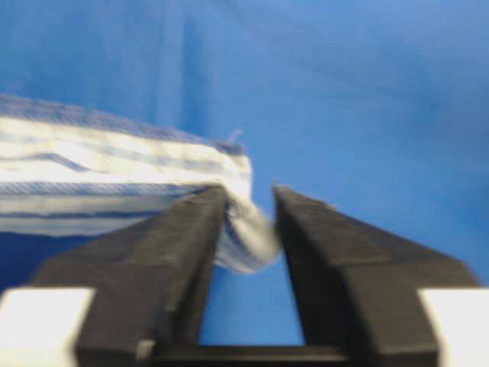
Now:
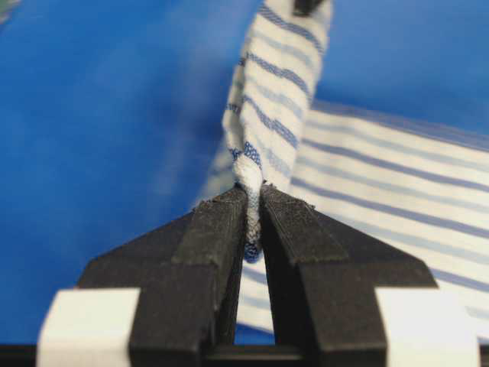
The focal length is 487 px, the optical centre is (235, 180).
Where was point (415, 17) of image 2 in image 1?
out of view
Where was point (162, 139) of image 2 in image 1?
out of view
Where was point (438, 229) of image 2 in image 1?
out of view
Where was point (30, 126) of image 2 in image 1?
out of view
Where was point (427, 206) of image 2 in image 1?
out of view
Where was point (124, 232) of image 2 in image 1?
out of view
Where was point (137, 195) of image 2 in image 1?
out of view
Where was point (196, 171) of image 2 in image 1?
out of view
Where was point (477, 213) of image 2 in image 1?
out of view
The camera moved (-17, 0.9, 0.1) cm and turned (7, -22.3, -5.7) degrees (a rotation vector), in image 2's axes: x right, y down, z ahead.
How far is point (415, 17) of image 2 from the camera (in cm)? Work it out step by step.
Same point in image 1: out of view, so can't triangulate
Depth by eye ≈ 31.7 cm
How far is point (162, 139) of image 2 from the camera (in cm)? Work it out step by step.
Same point in image 1: out of view, so can't triangulate
Depth by eye ≈ 27.9 cm
